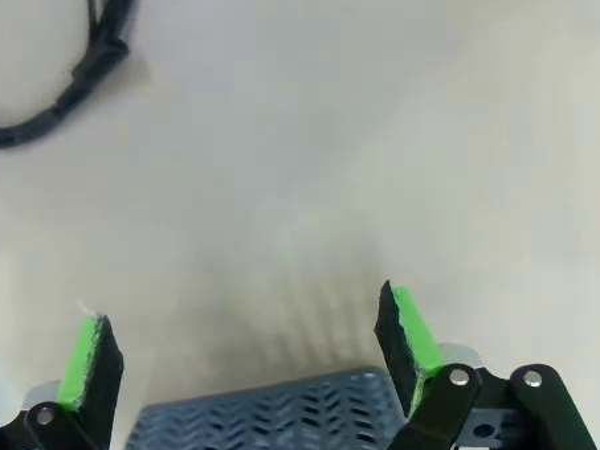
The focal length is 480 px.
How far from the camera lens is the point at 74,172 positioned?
0.273 m

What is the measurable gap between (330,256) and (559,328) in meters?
0.200

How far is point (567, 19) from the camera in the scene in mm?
247

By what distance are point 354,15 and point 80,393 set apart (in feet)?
0.746

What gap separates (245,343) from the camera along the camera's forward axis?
0.326m

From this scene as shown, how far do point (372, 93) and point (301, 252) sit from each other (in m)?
0.106

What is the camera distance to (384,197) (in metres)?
0.288

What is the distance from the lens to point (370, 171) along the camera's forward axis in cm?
28.1

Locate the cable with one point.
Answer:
(19, 9)

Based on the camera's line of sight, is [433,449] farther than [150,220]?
No

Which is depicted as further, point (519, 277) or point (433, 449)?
point (519, 277)

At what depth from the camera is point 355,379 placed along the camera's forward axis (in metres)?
0.329

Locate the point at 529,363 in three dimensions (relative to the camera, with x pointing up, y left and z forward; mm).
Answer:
(-112, -185, 348)

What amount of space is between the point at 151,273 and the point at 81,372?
0.650 ft

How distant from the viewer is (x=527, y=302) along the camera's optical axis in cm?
32.4

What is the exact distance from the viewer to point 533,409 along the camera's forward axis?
3.41 inches

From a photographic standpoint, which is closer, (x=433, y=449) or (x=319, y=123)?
(x=433, y=449)

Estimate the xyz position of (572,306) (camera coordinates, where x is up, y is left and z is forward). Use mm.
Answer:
(-65, -212, 329)
